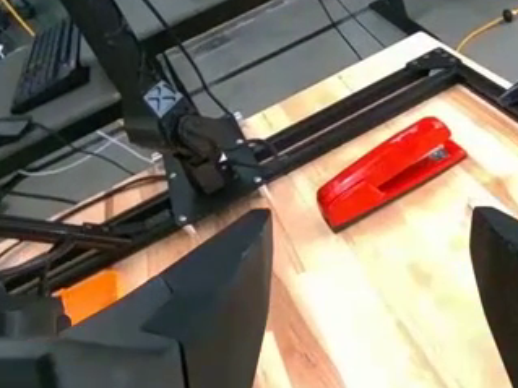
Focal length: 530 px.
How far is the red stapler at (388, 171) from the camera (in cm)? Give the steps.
Real span ≈ 16.7 cm
Endpoints: (322, 212), (450, 134)
Span in the image = √((450 − 322)² + (212 − 134)²) = 150 px
Depth = focal length × real span / span in the image = 530 × 16.7 / 150 = 59.0 cm
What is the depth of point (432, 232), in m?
0.539
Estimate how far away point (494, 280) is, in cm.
9.4
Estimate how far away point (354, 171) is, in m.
0.581
